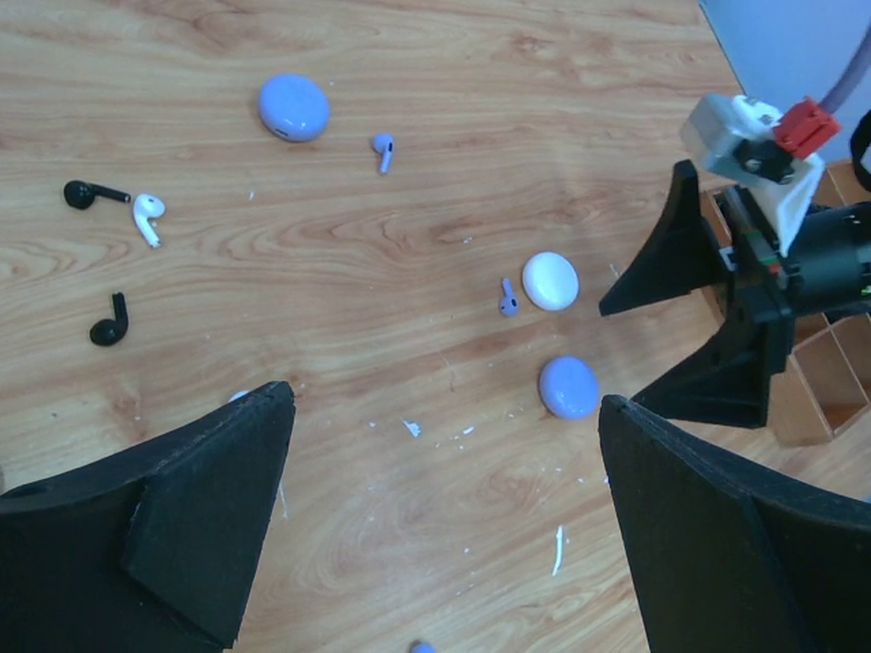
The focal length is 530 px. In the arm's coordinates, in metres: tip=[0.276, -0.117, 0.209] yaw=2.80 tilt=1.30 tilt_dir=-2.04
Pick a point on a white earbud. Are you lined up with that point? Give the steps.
White earbud: at (144, 219)
Spot straight below the gripper: (306, 477)
Offset right in the image ~ -0.118 m
Offset up in the image ~ 0.141 m
Image right, in the arm's axes = (cos(yaw), sin(yaw)) = (cos(2.80), sin(2.80)) = (-0.942, 0.335)
Image up, in the arm's axes = (-sin(yaw), cos(yaw)) = (-0.335, -0.942)
Move = offset right * image right + offset up * image up = -0.118 * (-0.942, 0.335) + 0.141 * (-0.335, -0.942) = (0.064, -0.172) m
Target = tip + move = (0.276, -0.117) + (0.064, -0.172) = (0.340, -0.289) m
Length of the move = sqrt(0.064**2 + (-0.172)**2) = 0.184 m
Lined up (within 0.02 m)? 0.184 >= 0.02, so no
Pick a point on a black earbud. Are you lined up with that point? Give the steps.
Black earbud: at (86, 195)
Spot straight below the gripper: (306, 477)
Offset right in the image ~ -0.150 m
Offset up in the image ~ 0.146 m
Image right, in the arm's axes = (cos(yaw), sin(yaw)) = (cos(2.80), sin(2.80)) = (-0.942, 0.335)
Image up, in the arm's axes = (-sin(yaw), cos(yaw)) = (-0.335, -0.942)
Move = offset right * image right + offset up * image up = -0.150 * (-0.942, 0.335) + 0.146 * (-0.335, -0.942) = (0.092, -0.188) m
Target = tip + move = (0.276, -0.117) + (0.092, -0.188) = (0.368, -0.305) m
Length of the move = sqrt(0.092**2 + (-0.188)**2) = 0.209 m
Lined up (within 0.02 m)? 0.209 >= 0.02, so no
